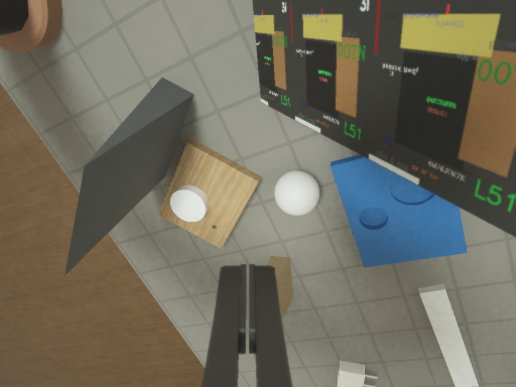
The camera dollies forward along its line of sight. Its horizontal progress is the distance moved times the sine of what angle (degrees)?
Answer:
33
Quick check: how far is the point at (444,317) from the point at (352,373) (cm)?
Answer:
13.3
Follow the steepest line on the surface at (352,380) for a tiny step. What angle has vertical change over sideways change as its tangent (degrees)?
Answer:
1
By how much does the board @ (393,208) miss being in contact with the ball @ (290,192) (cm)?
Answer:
1.5
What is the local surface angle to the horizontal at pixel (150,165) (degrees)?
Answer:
90
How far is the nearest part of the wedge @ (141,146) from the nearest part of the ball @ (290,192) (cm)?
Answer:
10.1
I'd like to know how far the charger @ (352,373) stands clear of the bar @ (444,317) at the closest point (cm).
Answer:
7.9
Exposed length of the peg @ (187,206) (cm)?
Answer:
1.0
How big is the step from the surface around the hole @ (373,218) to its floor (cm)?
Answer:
0.7
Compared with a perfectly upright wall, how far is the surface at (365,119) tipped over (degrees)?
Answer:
36
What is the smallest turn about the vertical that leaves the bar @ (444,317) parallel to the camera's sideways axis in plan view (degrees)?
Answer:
63
